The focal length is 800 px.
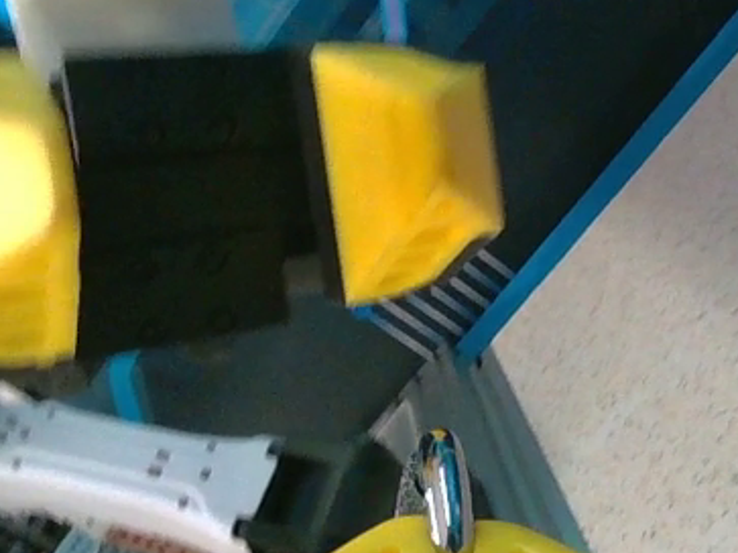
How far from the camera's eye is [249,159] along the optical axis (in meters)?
0.193

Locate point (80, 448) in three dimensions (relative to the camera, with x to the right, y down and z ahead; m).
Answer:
(-0.160, 0.096, 0.462)

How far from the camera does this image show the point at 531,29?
67.1 centimetres

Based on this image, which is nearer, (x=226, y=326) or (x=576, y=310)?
(x=226, y=326)

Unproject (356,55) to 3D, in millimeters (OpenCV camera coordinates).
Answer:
(-2, -47, 172)

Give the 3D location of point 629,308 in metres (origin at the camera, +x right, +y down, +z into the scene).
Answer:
(0.179, 0.022, 0.532)

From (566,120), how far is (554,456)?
0.328 metres

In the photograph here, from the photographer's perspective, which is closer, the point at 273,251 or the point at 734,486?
the point at 273,251

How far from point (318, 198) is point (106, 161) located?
4.7 centimetres

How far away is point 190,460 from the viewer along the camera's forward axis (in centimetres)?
44.2

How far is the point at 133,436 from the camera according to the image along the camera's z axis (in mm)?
459

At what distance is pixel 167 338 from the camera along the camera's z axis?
185mm

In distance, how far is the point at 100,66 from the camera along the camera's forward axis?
0.180 meters

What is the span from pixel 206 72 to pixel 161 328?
60 mm

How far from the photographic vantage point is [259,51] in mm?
192

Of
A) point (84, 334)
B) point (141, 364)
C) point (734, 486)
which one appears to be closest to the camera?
point (84, 334)

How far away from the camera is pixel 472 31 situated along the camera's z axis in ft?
2.195

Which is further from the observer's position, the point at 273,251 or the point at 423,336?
the point at 423,336

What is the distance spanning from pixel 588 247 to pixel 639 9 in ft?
0.724

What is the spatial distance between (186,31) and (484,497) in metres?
0.425

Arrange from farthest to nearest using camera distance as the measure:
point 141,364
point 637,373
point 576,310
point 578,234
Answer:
point 141,364 → point 578,234 → point 576,310 → point 637,373

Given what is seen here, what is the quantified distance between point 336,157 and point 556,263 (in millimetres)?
541

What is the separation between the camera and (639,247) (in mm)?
564
